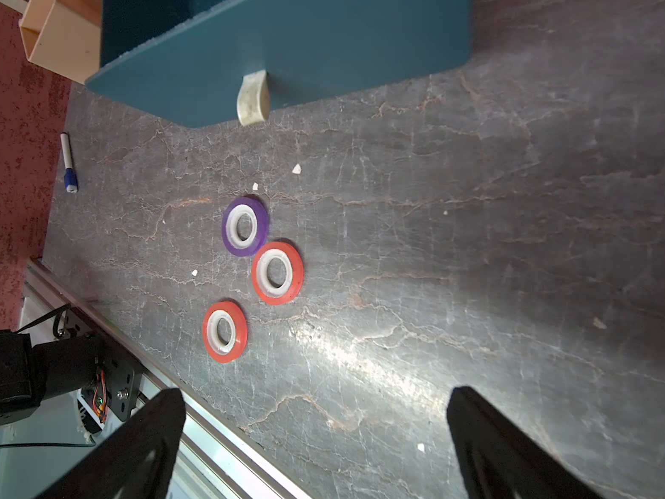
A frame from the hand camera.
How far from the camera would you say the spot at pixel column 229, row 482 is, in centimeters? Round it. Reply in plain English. Seen from the camera, the spot at pixel column 229, row 482 lies at a depth of 27 cm.
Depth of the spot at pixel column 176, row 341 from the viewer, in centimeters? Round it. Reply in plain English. The camera sees the spot at pixel column 176, row 341 at a depth of 31 cm.
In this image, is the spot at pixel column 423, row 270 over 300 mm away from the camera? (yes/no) No
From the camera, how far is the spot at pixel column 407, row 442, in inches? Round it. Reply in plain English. Measured from the camera, the spot at pixel column 407, row 442 is 8 in away.
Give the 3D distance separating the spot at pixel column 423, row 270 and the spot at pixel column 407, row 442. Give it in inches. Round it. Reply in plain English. Measured in 3D, the distance from the spot at pixel column 423, row 270 to the spot at pixel column 407, row 442 is 4 in.
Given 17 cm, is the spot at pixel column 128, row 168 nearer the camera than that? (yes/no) No
